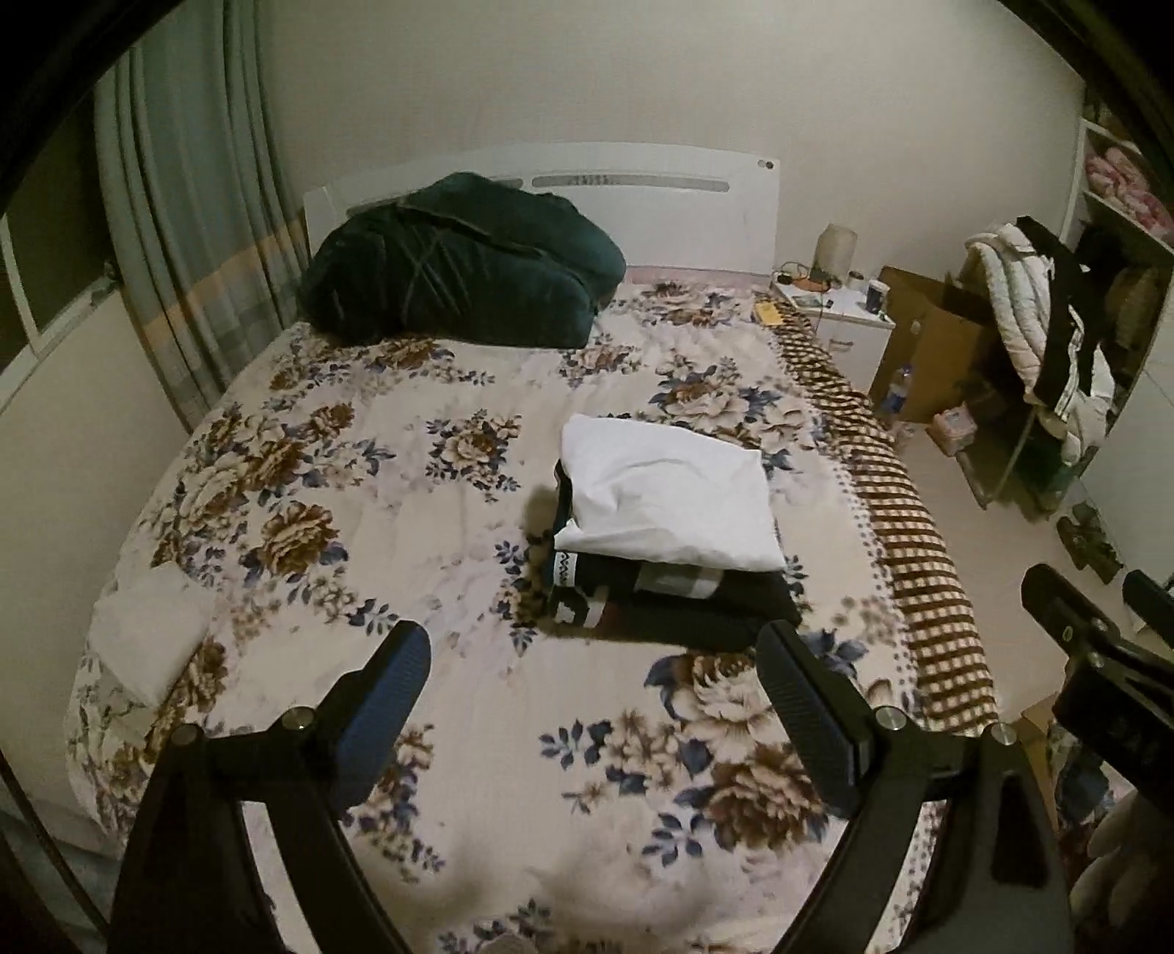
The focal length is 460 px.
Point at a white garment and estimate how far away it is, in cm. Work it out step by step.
Location: (658, 492)
Edge pixels: (572, 483), (769, 504)
Size in the image = √((769 − 572)² + (504 − 483)²) = 198 px
True size ≈ 21.9 cm
Distance from the camera = focal length × true size / size in the image = 460 × 21.9 / 198 = 50.9 cm
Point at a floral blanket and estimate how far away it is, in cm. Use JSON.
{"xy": [572, 793], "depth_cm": 40.2}
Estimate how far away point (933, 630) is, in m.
0.483
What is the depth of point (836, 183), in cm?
108.9
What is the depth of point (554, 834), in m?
0.369
